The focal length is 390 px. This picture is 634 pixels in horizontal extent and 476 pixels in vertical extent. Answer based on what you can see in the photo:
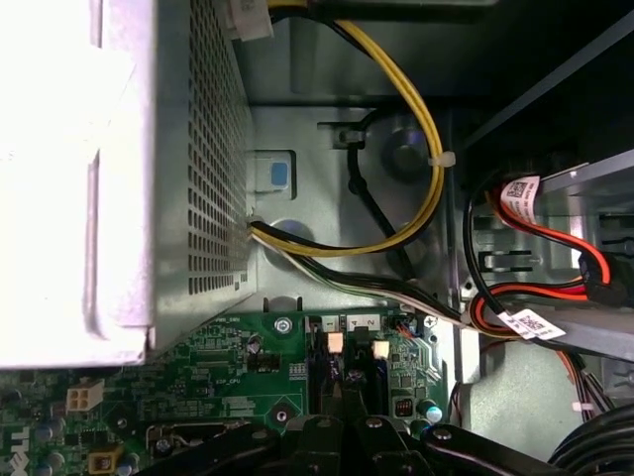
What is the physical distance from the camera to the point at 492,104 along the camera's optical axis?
20.6cm

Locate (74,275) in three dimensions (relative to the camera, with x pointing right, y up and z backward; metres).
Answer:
(-0.032, -0.004, -0.051)

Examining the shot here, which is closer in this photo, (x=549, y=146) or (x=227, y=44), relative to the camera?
(x=227, y=44)

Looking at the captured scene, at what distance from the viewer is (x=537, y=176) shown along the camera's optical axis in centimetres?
14.0

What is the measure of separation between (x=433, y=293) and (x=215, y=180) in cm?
14.5

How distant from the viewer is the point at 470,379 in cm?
20.1

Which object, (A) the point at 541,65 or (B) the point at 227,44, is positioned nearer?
(B) the point at 227,44

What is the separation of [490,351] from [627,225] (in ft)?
0.330

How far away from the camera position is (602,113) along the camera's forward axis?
116mm

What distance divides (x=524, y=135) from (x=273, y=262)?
12.7 centimetres

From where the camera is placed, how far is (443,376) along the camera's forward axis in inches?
8.01

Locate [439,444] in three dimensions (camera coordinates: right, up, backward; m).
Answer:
(0.031, -0.051, -0.098)

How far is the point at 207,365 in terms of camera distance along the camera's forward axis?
18.9 centimetres

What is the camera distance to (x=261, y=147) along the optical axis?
0.209m

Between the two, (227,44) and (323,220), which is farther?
(323,220)

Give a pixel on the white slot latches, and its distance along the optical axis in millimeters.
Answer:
(335, 343), 191 millimeters

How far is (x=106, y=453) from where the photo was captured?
176 mm

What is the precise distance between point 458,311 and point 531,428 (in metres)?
0.079
